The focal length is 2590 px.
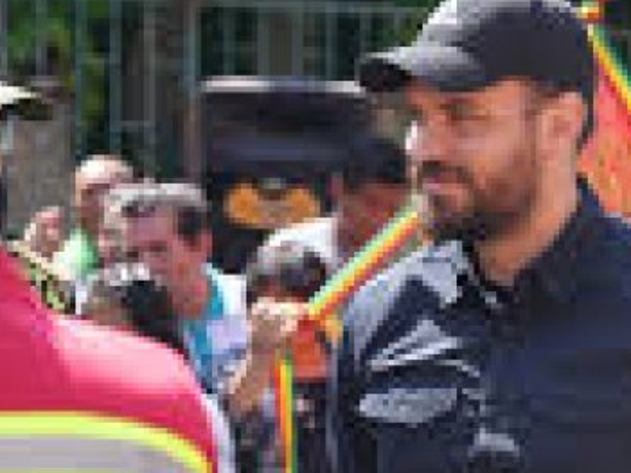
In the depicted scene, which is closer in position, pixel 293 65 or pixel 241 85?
pixel 241 85

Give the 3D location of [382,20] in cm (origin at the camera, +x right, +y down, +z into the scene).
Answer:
(34, -110, 1328)

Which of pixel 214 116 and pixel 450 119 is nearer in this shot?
pixel 450 119

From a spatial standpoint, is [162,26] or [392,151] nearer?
[392,151]

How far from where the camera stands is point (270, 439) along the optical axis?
22.0 feet

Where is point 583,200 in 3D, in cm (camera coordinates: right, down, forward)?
(42, -6, 409)

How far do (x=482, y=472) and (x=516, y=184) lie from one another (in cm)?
47

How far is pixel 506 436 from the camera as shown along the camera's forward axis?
151 inches

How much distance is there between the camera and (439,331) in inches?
159

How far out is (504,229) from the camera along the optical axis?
13.1ft

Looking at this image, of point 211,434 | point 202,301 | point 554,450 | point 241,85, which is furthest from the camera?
point 241,85

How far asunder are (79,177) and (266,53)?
3.88 metres

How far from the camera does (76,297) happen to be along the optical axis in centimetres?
632

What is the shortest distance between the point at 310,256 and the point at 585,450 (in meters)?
3.32

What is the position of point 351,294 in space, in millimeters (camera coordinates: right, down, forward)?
(86, 138, 6218)

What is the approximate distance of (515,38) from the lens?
4024 mm

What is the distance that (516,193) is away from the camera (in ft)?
13.1

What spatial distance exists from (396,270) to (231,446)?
7.54ft

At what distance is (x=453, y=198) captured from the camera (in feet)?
13.2

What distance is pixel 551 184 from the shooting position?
4.06 metres

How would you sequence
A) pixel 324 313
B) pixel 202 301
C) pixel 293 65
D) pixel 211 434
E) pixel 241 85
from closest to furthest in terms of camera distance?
pixel 211 434, pixel 324 313, pixel 202 301, pixel 241 85, pixel 293 65

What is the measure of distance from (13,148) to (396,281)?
773 cm

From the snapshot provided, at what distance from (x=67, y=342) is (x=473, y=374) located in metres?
1.51
